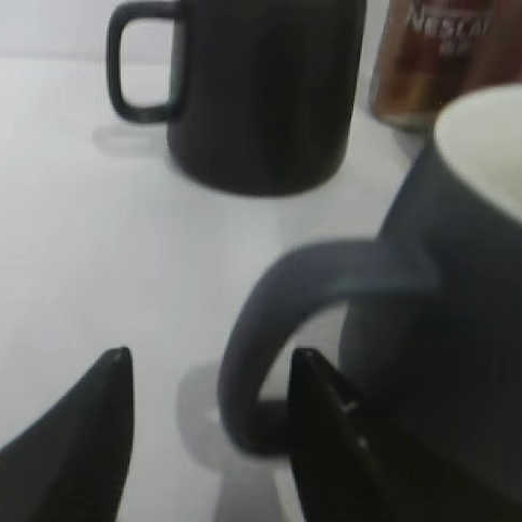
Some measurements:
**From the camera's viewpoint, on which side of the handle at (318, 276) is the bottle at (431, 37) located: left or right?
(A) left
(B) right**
(B) right

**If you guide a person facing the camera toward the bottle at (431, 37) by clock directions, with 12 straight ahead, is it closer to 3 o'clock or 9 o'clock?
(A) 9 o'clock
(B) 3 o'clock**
(A) 9 o'clock

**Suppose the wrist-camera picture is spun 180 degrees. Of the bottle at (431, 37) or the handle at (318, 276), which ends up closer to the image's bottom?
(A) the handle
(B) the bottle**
(B) the bottle

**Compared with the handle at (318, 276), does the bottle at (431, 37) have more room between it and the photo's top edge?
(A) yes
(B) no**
(B) no

